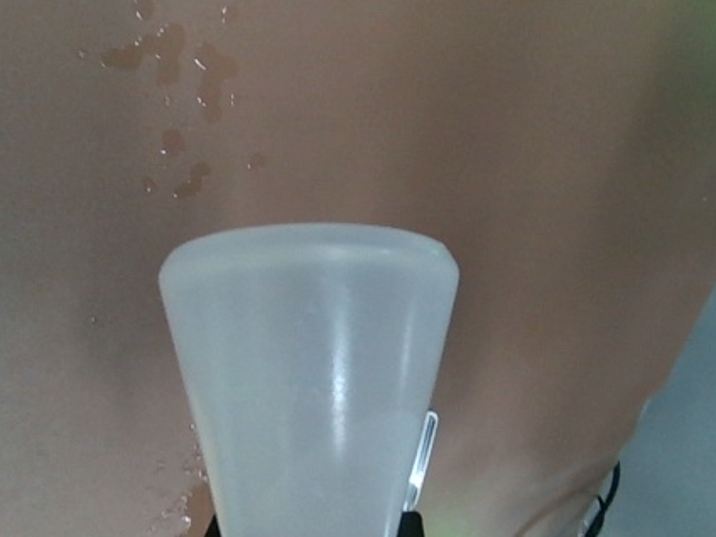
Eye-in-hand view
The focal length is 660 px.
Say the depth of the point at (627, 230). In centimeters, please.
about 64 centimeters

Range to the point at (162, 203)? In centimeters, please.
about 35 centimeters

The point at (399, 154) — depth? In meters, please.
about 0.43 meters

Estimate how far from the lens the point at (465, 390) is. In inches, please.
about 25 inches

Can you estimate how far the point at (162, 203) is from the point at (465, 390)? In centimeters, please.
about 38 centimeters

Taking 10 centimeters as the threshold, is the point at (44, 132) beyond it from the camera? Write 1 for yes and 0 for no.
1

